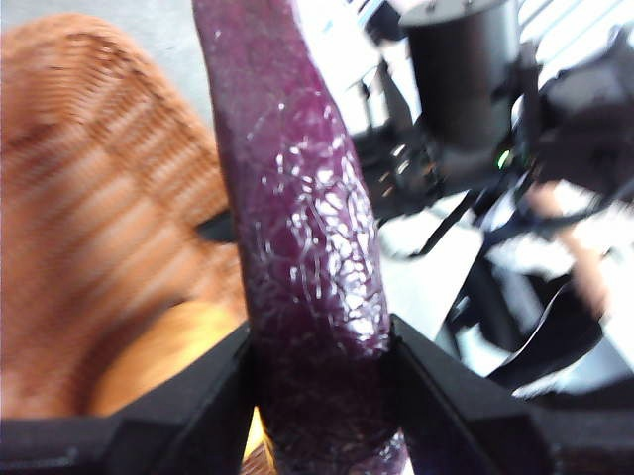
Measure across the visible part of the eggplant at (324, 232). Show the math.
Actual size ~ 3.2 cm
Edges: (239, 246), (374, 224)
Size in the image = sqrt((374 - 239)**2 + (246 - 224)**2) = 137 px
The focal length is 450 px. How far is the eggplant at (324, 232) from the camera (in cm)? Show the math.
Distance = focal length * actual size / size in the image = 450 * 3.2 / 137 = 10.5 cm
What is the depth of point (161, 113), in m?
0.287
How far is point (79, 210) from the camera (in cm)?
26.9
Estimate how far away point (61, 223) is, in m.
0.259
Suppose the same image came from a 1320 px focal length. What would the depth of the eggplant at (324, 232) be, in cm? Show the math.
Distance = focal length * actual size / size in the image = 1320 * 3.2 / 137 = 30.8 cm
